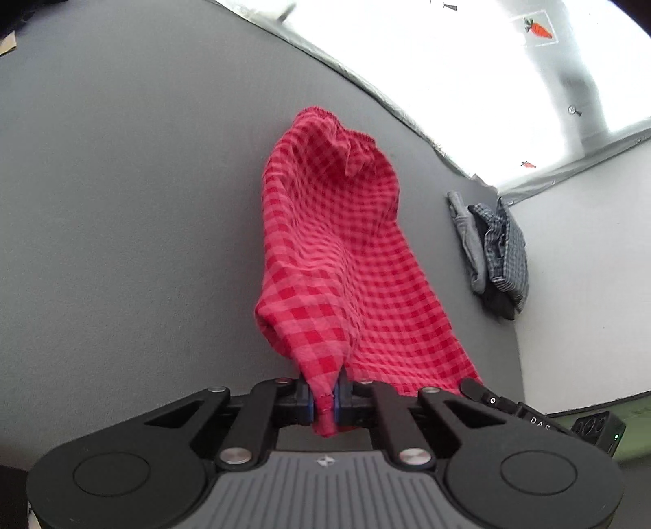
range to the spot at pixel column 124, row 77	0.221 m
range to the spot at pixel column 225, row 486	0.050 m
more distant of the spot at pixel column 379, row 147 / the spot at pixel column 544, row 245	the spot at pixel column 544, row 245
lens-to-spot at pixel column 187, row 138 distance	0.265 m
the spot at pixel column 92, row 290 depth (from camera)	0.177 m
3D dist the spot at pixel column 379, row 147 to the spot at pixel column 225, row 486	0.596 m
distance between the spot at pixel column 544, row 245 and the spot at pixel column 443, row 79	0.582 m
